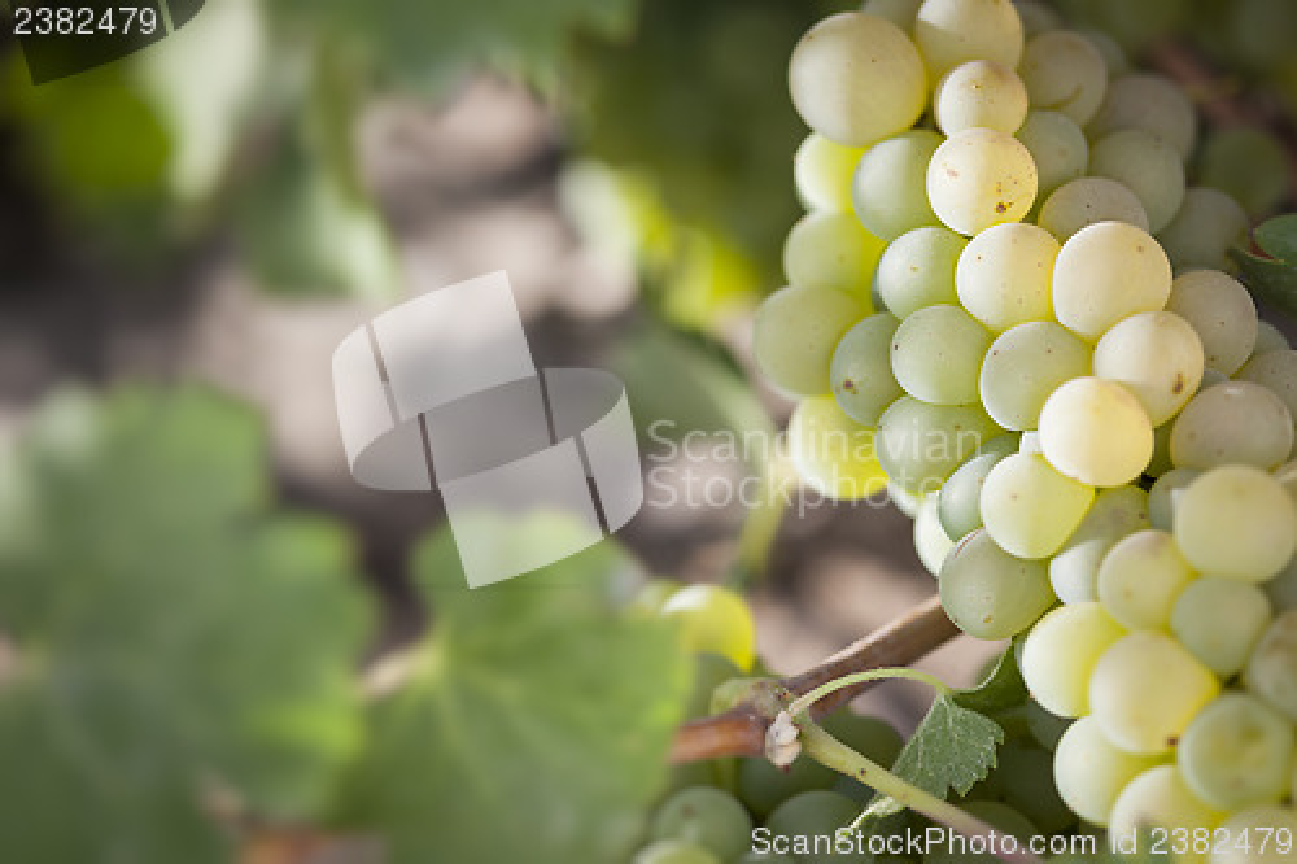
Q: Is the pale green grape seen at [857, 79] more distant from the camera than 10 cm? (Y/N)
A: Y
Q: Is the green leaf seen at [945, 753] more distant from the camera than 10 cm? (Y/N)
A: Y
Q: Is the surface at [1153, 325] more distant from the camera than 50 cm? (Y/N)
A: N
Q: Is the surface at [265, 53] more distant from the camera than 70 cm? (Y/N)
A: N
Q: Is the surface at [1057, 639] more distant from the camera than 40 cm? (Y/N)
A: N
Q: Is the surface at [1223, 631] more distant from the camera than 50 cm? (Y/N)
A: N
